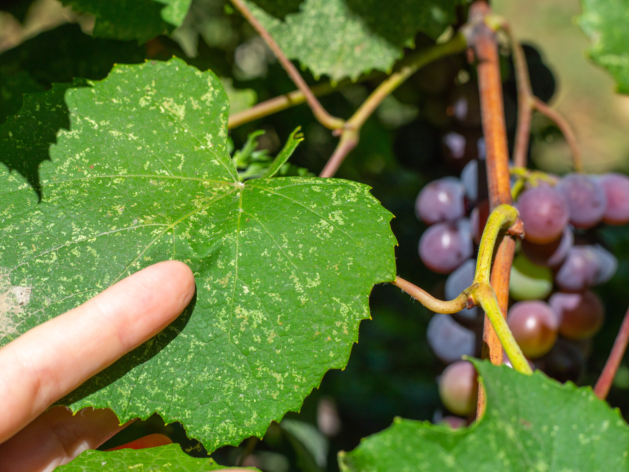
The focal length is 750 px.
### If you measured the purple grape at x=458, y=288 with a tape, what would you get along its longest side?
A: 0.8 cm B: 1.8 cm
B: 1.8 cm

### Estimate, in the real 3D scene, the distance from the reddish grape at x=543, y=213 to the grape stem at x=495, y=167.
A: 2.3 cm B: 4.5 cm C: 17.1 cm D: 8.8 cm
A: 2.3 cm

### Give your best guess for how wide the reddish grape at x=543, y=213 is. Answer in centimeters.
1.6 cm

